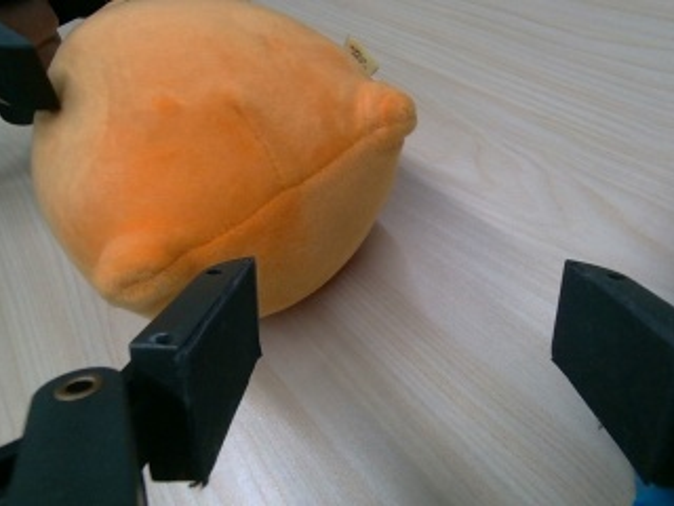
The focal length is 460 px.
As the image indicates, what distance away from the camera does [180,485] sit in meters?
0.160

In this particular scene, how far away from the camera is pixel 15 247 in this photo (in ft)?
0.880

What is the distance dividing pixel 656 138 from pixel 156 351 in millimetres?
233

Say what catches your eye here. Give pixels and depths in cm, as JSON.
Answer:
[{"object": "toy", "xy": [209, 159], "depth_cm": 13.2}]

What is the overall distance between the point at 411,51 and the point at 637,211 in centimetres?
18.1

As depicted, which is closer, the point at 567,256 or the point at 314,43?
the point at 314,43

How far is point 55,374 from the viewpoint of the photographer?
20.4cm

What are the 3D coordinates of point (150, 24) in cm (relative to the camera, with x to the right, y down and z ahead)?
(-5.9, -7.3, 14.8)

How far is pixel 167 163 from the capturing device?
13.2 cm

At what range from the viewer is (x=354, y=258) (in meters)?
0.204

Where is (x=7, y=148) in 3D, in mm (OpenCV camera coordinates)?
(-240, -76, 345)

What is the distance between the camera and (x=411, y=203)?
0.216 metres

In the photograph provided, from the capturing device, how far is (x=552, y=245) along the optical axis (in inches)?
7.18

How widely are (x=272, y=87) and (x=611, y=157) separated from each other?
0.160 meters

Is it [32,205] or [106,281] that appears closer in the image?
[106,281]

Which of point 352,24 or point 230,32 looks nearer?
point 230,32

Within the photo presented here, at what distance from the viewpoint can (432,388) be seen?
0.158 metres

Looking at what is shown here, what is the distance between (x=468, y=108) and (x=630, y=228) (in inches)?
4.34
